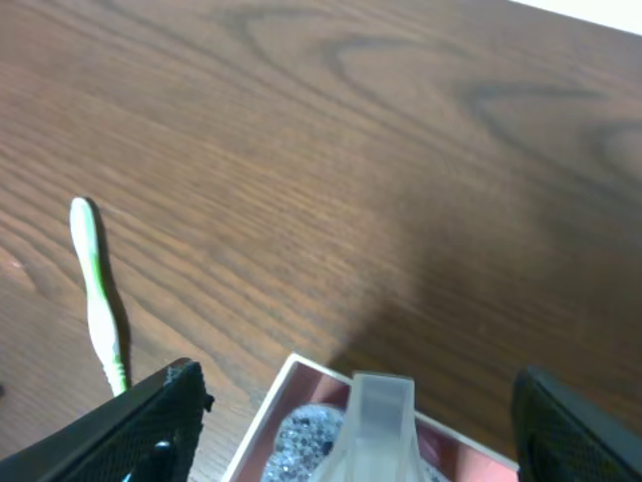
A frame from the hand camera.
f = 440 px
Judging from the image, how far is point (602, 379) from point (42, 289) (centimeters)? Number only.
34.3
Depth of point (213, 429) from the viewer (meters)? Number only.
0.246
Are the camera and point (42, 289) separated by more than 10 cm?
Yep
